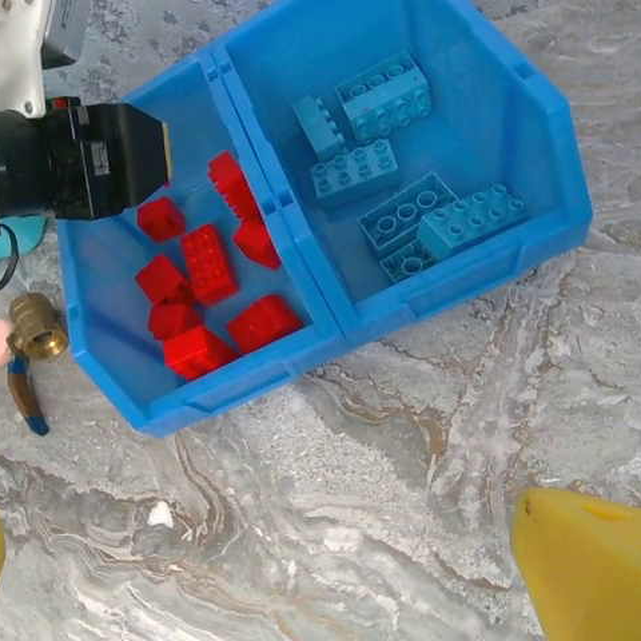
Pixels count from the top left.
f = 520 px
### Would you be wrong to say the bright blue open-top plastic bin at (x=497, y=127) is in neither the centre nor the right of the picture?
Yes.

### If the camera pans steadily, which direction, left or right, keeps the brass fitting in view the longest?
Left.

### A crop window is centered on the studded blue brick at (x=458, y=226). To re-center it on the brass fitting, which way should it slide, left or right?
Left.

### Calling sorted(objects, key=lambda o: o.y) on pixel coordinates with y pointing down, which is last, the hollow-side-up blue brick at (x=363, y=172) or the brass fitting?
The brass fitting.

### From the middle of the image, which direction, left or right, should a sideways sweep go so that it reaches the border having never met the bright blue open-top plastic bin at (x=497, y=127)?
Left.

